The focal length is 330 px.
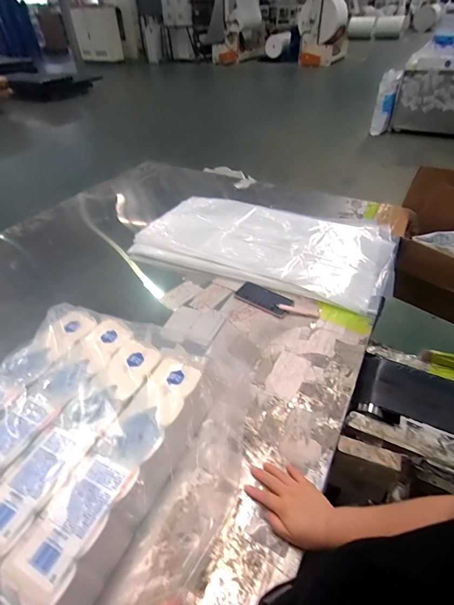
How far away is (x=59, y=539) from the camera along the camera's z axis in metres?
0.431

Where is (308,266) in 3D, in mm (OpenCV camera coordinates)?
(260, -114, 1045)

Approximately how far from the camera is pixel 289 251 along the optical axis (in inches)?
43.23

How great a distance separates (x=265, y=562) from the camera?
1.660 ft

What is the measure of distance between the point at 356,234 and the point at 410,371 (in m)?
0.591

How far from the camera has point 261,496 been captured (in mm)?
559

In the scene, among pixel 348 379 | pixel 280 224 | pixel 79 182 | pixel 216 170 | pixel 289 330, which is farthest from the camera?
pixel 79 182

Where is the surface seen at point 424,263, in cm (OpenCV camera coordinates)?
(71.3, -14.0, 118.9)

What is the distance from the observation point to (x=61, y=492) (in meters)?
0.470

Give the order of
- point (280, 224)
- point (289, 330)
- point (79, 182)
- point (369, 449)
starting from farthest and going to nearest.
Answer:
point (79, 182), point (280, 224), point (289, 330), point (369, 449)

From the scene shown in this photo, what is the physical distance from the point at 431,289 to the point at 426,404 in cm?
67.2

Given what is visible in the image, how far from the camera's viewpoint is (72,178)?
7.528ft

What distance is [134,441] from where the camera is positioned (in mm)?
525

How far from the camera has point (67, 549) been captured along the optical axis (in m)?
0.422

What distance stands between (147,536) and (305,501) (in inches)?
10.32

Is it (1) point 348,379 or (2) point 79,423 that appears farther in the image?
(1) point 348,379

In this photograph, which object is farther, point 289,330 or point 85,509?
point 289,330

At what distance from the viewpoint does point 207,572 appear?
49.6cm

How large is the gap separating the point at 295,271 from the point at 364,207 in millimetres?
584

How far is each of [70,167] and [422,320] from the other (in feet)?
8.077

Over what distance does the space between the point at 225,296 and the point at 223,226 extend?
0.398 meters

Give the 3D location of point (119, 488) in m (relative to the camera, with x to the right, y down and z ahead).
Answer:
(-0.154, 0.267, 0.471)

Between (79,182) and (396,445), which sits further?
(79,182)
